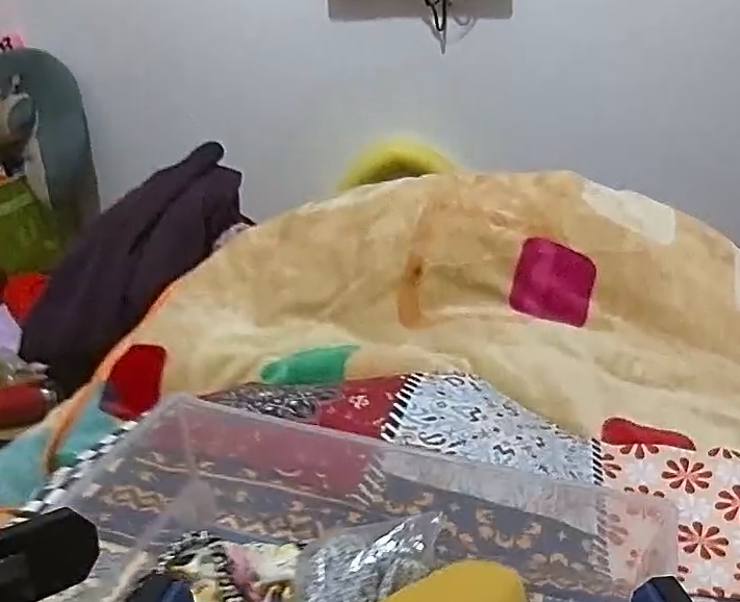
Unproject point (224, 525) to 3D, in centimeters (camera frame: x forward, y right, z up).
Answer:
(34.2, -8.4, -12.4)

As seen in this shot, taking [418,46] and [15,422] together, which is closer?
[15,422]

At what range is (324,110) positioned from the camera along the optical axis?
1.532m

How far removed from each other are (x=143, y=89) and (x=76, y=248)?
2.916ft

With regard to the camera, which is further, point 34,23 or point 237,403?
point 34,23

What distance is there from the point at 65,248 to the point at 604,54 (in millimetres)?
1487

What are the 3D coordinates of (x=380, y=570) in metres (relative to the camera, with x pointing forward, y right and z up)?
(0.206, 0.003, -0.091)

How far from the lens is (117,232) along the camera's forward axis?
0.898 meters

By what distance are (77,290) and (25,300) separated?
1.202ft

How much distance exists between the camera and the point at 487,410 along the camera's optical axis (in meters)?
0.472

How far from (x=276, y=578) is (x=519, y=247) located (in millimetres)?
512

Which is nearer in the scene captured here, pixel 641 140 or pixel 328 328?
pixel 328 328

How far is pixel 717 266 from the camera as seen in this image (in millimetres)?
678

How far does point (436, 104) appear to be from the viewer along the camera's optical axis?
57.18 inches

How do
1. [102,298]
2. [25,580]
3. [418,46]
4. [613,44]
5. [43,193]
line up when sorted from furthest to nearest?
[43,193] → [418,46] → [613,44] → [102,298] → [25,580]

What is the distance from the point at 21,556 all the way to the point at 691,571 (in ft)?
1.284

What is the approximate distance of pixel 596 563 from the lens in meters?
0.271

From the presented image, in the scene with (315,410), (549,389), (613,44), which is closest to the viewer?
(315,410)

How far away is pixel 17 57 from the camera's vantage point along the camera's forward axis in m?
1.587

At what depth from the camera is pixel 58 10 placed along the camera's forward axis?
5.190 feet

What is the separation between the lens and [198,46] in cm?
153.9

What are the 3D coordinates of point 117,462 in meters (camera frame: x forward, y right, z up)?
(0.282, -0.121, -0.072)
